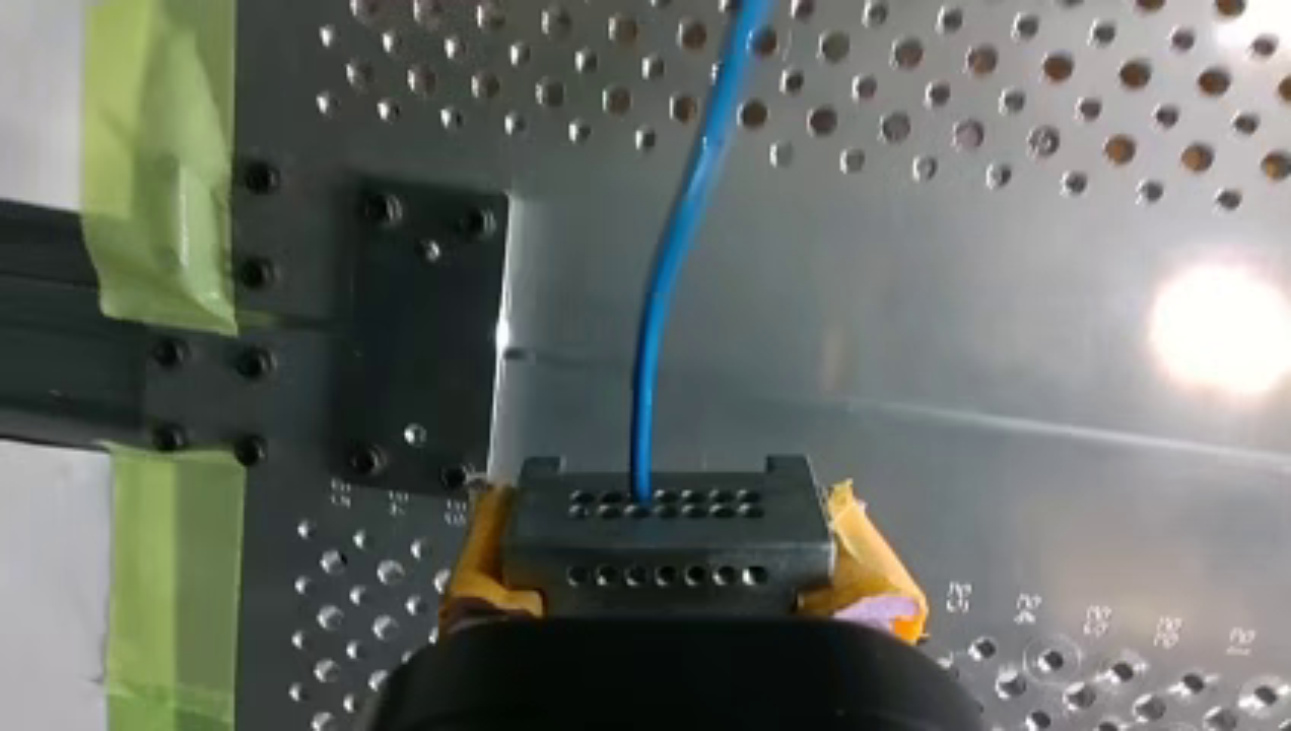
* **the dark screwed end plate near <412, 333> camera range:** 11.3 inches.
* **the dark screwed end plate near <412, 333> measured length:** 3.8 inches.
* **the dark screwed end plate near <412, 333> - width:** 2.0 inches.
